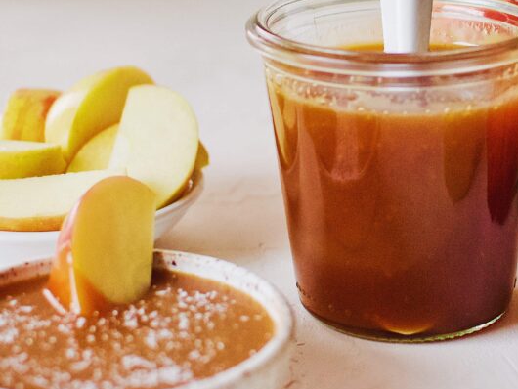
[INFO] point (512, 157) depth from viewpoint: 0.543 m
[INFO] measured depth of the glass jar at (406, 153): 0.522 m
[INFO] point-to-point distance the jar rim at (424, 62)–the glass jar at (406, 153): 0.027 m
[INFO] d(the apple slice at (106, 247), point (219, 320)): 0.037 m
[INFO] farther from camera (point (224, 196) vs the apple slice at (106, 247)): Point (224, 196)
